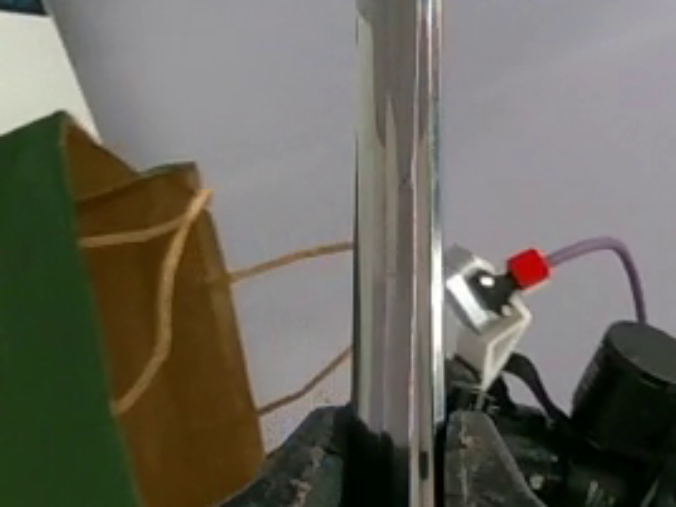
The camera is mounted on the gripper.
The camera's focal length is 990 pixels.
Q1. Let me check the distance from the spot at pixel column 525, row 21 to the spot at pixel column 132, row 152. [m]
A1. 0.407 meters

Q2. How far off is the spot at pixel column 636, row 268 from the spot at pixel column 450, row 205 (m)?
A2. 0.182 meters

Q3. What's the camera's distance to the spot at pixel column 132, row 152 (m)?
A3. 1.016 meters

